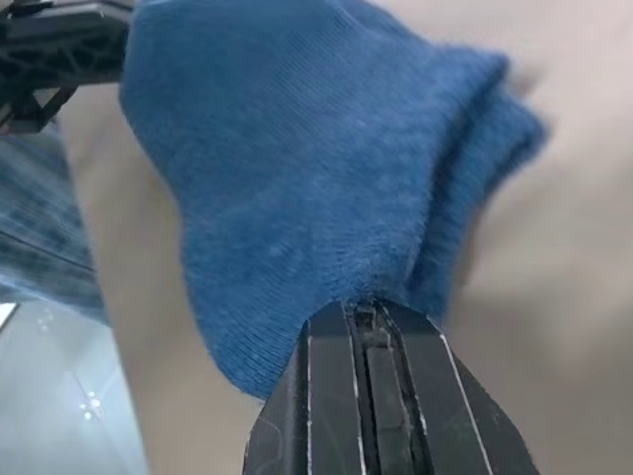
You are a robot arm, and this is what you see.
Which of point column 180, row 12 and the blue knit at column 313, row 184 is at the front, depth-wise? Going with the blue knit at column 313, row 184.
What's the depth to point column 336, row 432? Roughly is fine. It's about 6 centimeters away.
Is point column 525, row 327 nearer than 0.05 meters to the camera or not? no
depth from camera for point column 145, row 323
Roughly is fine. It's 18 centimeters away.
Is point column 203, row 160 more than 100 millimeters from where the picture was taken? yes
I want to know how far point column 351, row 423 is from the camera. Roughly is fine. 6 centimeters.
